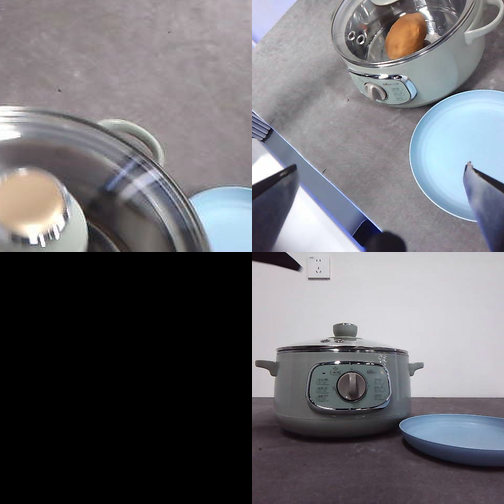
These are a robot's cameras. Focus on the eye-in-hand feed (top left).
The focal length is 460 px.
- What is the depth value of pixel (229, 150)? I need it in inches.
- 22.7 inches
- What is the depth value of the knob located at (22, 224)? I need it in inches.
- 9.3 inches
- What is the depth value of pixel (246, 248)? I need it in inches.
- 18.8 inches
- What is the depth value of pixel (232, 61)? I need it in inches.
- 27.6 inches
